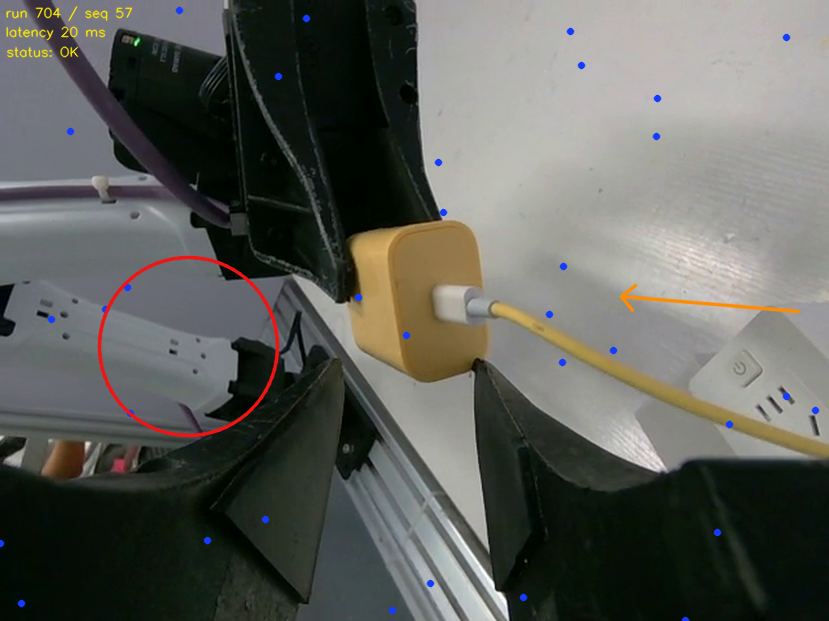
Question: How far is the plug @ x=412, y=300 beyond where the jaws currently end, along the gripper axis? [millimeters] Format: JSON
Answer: {"value_mm": 5}

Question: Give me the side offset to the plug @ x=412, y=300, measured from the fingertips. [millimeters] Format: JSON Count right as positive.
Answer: {"right_mm": 2}

